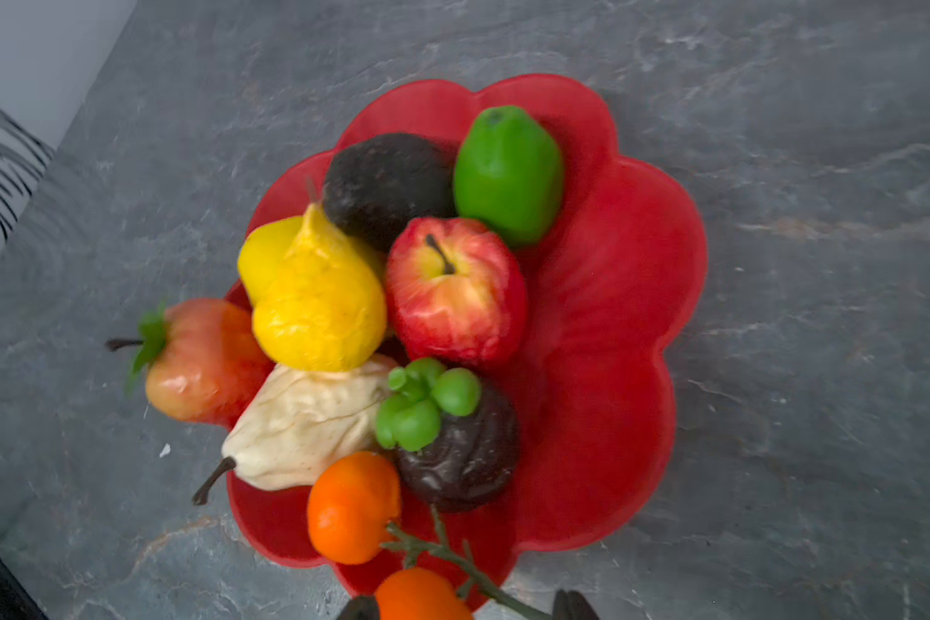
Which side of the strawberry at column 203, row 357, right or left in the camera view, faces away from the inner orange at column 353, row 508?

Left

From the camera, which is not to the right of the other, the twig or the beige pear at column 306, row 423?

The beige pear

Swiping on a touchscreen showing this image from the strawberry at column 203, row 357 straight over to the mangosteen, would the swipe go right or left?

Right

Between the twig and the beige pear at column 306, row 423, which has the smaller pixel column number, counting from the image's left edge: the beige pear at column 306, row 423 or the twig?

The beige pear

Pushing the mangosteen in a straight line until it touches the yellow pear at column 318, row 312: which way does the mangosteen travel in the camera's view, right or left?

Left

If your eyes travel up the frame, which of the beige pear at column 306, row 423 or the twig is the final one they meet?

The beige pear

